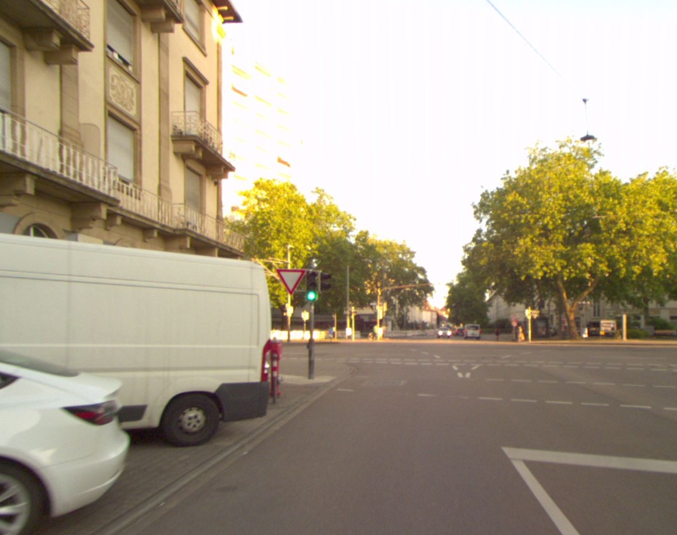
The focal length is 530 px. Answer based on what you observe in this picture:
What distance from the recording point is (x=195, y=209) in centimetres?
2298

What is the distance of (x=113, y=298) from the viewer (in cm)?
632

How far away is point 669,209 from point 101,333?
51714 millimetres

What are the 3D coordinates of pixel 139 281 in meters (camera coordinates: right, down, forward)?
(-2.21, 0.20, 6.53)

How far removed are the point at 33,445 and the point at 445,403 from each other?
8.33 m

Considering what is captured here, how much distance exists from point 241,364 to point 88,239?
1024 cm

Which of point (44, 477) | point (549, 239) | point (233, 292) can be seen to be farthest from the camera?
point (549, 239)

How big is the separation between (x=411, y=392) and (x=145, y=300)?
7781mm

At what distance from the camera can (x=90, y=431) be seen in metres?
4.05

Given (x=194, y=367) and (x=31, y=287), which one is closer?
(x=31, y=287)

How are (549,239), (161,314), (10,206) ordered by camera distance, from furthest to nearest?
1. (549,239)
2. (10,206)
3. (161,314)

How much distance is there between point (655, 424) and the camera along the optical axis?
25.5 ft

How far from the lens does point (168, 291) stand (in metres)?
6.63

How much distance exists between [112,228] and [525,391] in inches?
477

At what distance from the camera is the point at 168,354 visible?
657 centimetres

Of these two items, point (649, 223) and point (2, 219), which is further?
point (649, 223)

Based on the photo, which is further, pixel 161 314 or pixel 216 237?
pixel 216 237

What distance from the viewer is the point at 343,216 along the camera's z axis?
7463cm

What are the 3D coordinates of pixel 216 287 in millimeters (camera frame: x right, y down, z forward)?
(-1449, 277, 6946)

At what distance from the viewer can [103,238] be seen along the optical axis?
16175mm

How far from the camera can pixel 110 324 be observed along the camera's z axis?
20.5ft

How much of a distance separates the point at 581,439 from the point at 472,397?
4628mm

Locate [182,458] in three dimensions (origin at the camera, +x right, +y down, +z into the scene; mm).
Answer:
(-1837, 2315, 6547)
